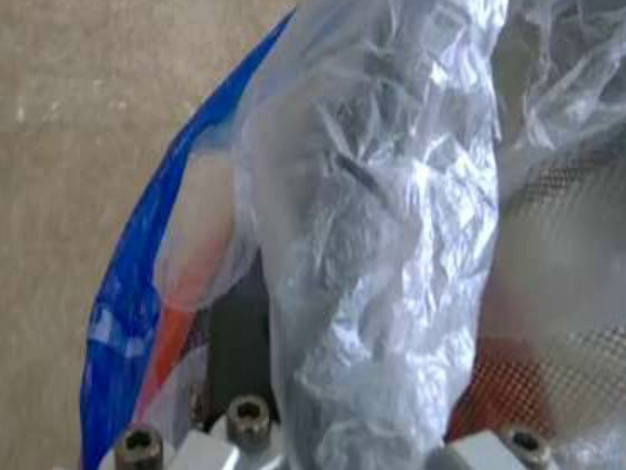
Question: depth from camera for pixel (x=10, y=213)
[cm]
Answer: 47.8 cm

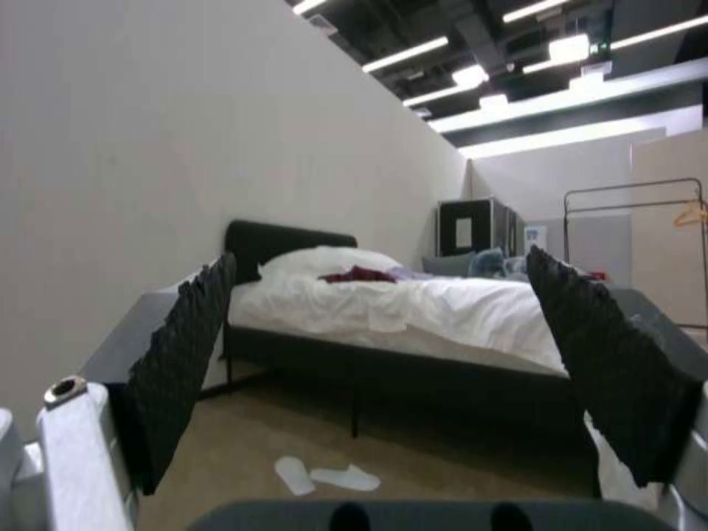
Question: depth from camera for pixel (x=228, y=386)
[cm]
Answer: 233.5 cm

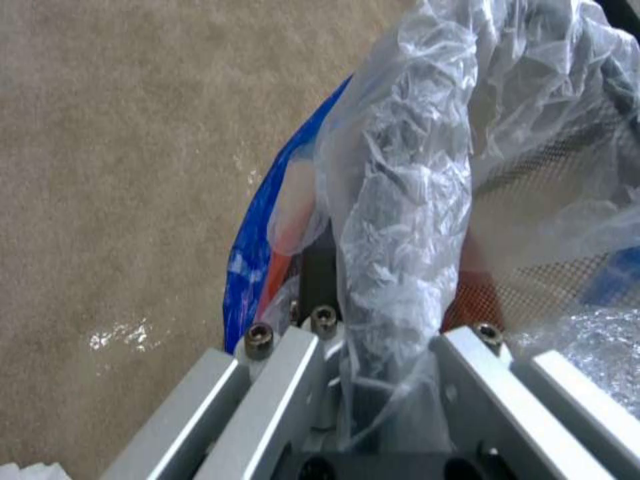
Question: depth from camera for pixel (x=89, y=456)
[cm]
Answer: 36.1 cm

